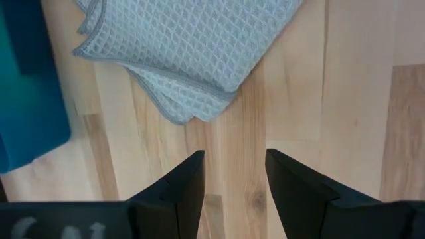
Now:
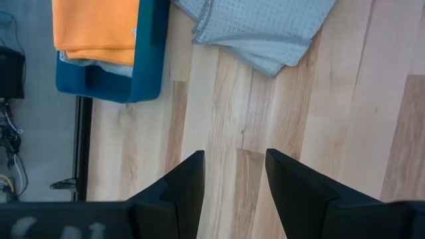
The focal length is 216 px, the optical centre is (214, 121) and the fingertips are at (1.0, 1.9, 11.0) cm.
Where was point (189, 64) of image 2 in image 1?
[95, 89]
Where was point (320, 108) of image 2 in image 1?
[280, 131]
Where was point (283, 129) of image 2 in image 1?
[238, 163]
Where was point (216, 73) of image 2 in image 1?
[133, 101]
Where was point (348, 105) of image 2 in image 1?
[317, 121]
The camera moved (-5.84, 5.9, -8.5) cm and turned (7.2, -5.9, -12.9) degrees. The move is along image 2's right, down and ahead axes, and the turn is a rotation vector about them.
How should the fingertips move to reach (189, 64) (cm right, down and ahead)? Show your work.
Match in image 1: (95, 89)
Lens distortion: small
With the camera's turn undone = (95, 89) rotated by (-7.2, 5.9, 12.9) degrees = (130, 95)
Shift in x = 130 − 189 = -59 px
Pixels from centre = 130 − 214 = -84 px
Depth = (focal length × move right − pixels from centre × move ahead) ÷ shift = (216 × (-5.84) − (-84) × (-8.5)) ÷ (-59) = (-1261.44 − 714) ÷ (-59) = -1975.44 ÷ (-59) = 33.5 cm
Right of the camera = (x − centre x) × depth ÷ focal length = (189 − 214) × 33.5 ÷ 216 = -3.9 cm
Down from the camera = (y − centre y) × depth ÷ focal length = (64 − 121) × 33.5 ÷ 216 = -8.8 cm
Offset = (right, down, depth) − fingertips = (-3.9, -8.8, 33.5) − (1.0, 1.9, 11.0) = (-4.9, -10.7, 22.5) cm
Between the fingers? no
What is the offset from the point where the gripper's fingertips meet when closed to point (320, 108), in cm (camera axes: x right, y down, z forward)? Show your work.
Match in image 1: (280, 131)
Lens distortion: small
With the camera's turn undone = (280, 131) rotated by (-7.2, 5.9, 12.9) degrees = (299, 177)
Shift in y = 177 − 108 = 69 px
Pixels from centre = 177 − 121 = 56 px
Depth = (focal length × move down − pixels from centre × move ahead) ÷ shift = (216 × 5.9 − 56 × (-8.5)) ÷ 69 = (1274.4 − (-476)) ÷ 69 = 1750.4 ÷ 69 = 25.4 cm
Right of the camera = (x − centre x) × depth ÷ focal length = (320 − 214) × 25.4 ÷ 216 = 12.5 cm
Down from the camera = (y − centre y) × depth ÷ focal length = (108 − 121) × 25.4 ÷ 216 = -1.5 cm
Offset = (right, down, depth) − fingertips = (12.5, -1.5, 25.4) − (1.0, 1.9, 11.0) = (11.5, -3.4, 14.4) cm
Between the fingers? no
